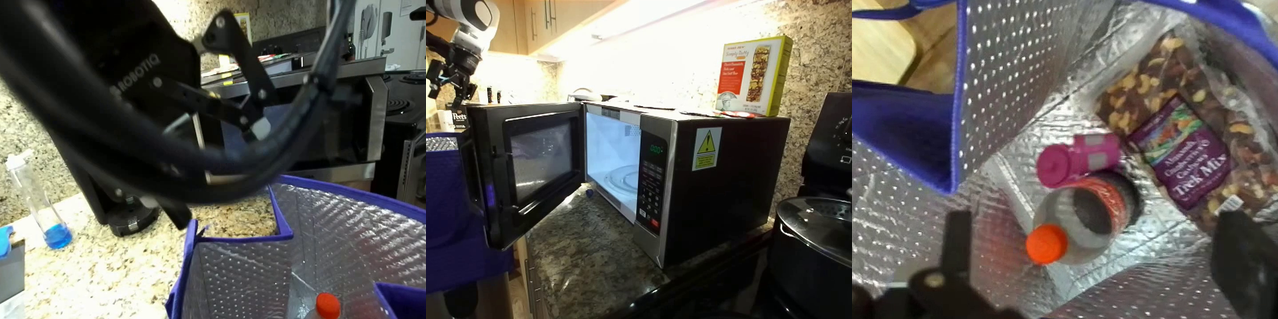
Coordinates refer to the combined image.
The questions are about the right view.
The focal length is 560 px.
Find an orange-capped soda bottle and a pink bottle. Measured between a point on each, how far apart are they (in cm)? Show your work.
Orange-capped soda bottle: at (1092, 214), depth ≈ 47.2 cm
Pink bottle: at (1075, 158), depth ≈ 58.4 cm
Difference in the image plane ≈ 5.4 cm
Depth difference = 58.4 - 47.2 = 11.2 cm
Total distance = √(difference in the image plane² + depth difference²) = √(5.4² + 11.2²) = 12.4 cm
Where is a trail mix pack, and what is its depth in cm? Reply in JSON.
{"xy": [1181, 150], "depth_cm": 54.7}
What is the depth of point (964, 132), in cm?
33.2
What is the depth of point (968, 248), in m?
0.138
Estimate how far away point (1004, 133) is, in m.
0.402
